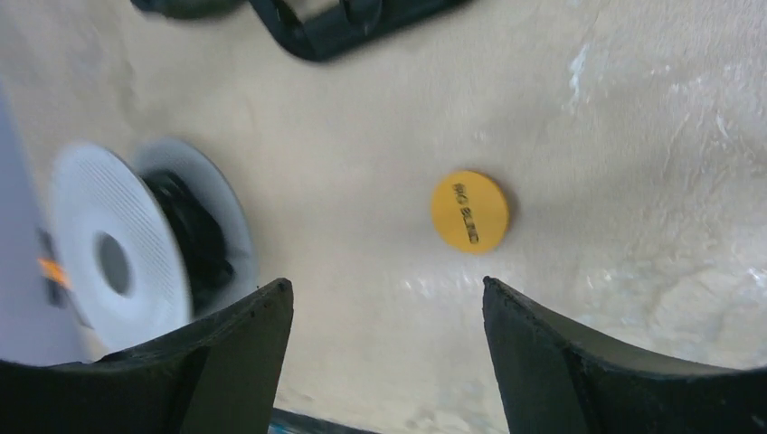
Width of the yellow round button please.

46 mm.

